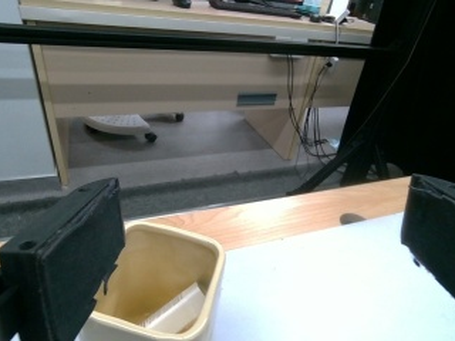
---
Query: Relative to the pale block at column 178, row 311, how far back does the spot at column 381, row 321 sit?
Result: 8 centimeters
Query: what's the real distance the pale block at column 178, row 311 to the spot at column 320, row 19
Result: 158 centimeters
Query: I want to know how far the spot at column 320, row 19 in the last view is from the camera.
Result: 147 centimeters
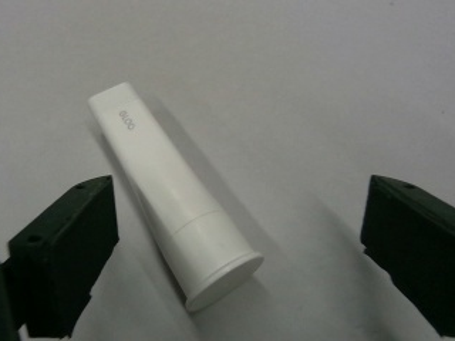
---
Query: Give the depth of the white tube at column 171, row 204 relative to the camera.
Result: 10 centimeters
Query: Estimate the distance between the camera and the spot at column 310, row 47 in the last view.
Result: 16 centimeters
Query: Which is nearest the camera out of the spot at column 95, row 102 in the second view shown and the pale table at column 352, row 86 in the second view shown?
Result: The spot at column 95, row 102 in the second view shown
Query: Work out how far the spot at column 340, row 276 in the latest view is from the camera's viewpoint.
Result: 11 centimeters
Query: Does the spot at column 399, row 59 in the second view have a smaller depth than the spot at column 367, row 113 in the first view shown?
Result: Yes
